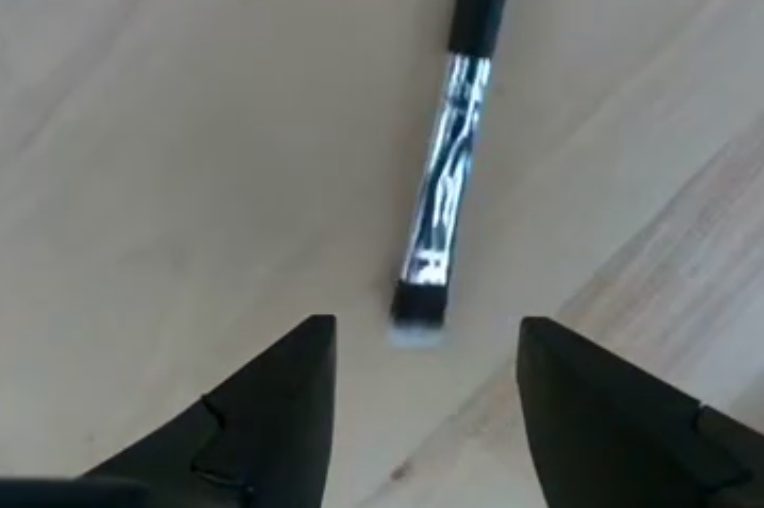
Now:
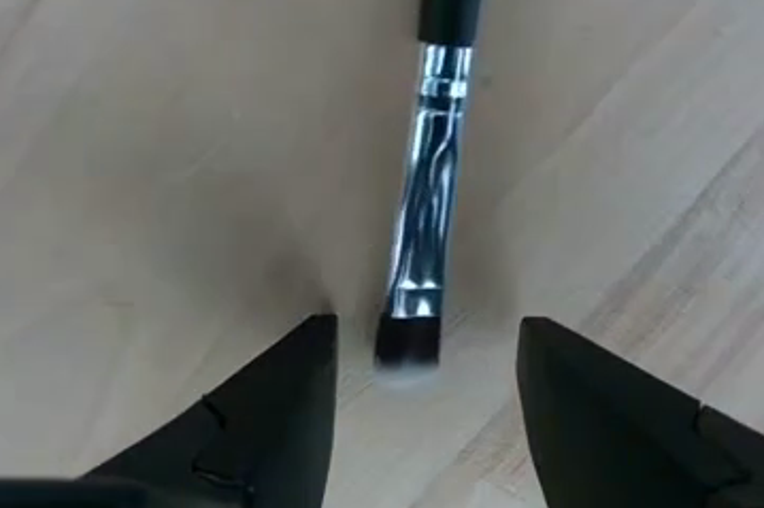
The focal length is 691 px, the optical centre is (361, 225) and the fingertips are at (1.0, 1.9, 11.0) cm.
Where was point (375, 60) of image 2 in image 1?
[407, 71]
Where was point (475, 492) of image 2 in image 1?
[466, 448]
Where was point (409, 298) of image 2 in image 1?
[423, 267]
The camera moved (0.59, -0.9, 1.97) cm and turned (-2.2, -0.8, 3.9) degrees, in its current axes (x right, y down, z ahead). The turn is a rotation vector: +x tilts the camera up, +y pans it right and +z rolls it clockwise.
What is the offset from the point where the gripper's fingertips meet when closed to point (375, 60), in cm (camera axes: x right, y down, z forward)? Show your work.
Same point in image 1: (407, 71)
Lens distortion: small
With the camera's turn undone = (407, 71) rotated by (2.2, 0.8, -3.9) degrees = (406, 40)
Disparity in x = 406 − 375 = 31 px
Pixels from centre = 406 − 361 = 45 px
Depth = (focal length × move right − pixels from centre × move ahead) ÷ disparity = (691 × 0.59 − 45 × 1.97) ÷ 31 = (407.69 − 88.65) ÷ 31 = 319.04 ÷ 31 = 10.3 cm
Right of the camera = (x − centre x) × depth ÷ focal length = (375 − 361) × 10.3 ÷ 691 = 0.2 cm
Down from the camera = (y − centre y) × depth ÷ focal length = (60 − 225) × 10.3 ÷ 691 = -2.5 cm
Offset = (right, down, depth) − fingertips = (0.2, -2.5, 10.3) − (1.0, 1.9, 11.0) = (-0.8, -4.4, -0.7) cm
Between the fingers? no
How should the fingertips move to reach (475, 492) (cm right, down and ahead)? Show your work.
Same point in image 1: (466, 448)
Lens distortion: small
With the camera's turn undone = (466, 448) rotated by (2.2, 0.8, -3.9) degrees = (489, 412)
Disparity in y = 412 − 492 = -80 px
Pixels from centre = 412 − 225 = 187 px
Depth = (focal length × move down − pixels from centre × move ahead) ÷ disparity = (691 × (-0.9) − 187 × 1.97) ÷ (-80) = (-621.9 − 368.39) ÷ (-80) = -990.29 ÷ (-80) = 12.4 cm
Right of the camera = (x − centre x) × depth ÷ focal length = (475 − 361) × 12.4 ÷ 691 = 2.0 cm
Down from the camera = (y − centre y) × depth ÷ focal length = (492 − 225) × 12.4 ÷ 691 = 4.8 cm
Offset = (right, down, depth) − fingertips = (2.0, 4.8, 12.4) − (1.0, 1.9, 11.0) = (1.0, 2.9, 1.4) cm
Between the fingers? no
